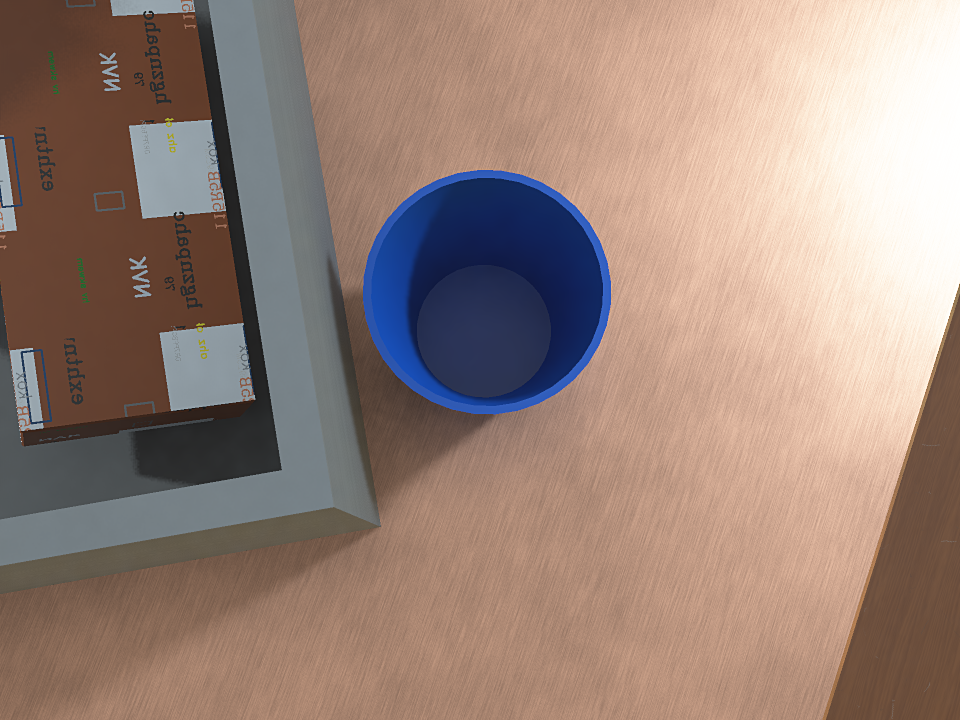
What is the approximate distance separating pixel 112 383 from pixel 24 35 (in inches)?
5.62

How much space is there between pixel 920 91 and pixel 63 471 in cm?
40.4

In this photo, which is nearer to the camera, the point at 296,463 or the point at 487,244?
the point at 296,463

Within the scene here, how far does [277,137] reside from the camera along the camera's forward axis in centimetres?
41.4

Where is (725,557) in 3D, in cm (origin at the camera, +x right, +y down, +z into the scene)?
(10.3, 8.3, 60.6)

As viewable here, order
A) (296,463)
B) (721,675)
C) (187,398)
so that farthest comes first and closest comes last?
(721,675) > (187,398) > (296,463)

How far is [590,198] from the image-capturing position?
627 mm

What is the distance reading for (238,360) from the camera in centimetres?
57.1

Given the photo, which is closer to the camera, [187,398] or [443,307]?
[187,398]

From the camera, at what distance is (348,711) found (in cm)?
59.6

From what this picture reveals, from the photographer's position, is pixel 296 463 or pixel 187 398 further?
pixel 187 398

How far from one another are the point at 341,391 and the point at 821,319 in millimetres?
229

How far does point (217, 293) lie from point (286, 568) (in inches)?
4.70

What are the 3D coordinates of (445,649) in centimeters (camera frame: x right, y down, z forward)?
(-1.4, 12.0, 60.0)

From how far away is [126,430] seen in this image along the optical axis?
1.928ft

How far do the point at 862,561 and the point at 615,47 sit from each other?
0.805ft

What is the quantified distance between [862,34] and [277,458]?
315 mm

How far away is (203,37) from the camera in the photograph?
0.632 metres

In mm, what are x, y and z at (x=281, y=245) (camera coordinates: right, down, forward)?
(-55, -32, 398)

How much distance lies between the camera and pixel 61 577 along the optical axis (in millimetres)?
539

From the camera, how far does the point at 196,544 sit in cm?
46.5

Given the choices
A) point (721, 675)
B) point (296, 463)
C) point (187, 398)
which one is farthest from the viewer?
point (721, 675)

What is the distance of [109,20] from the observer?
58.1cm
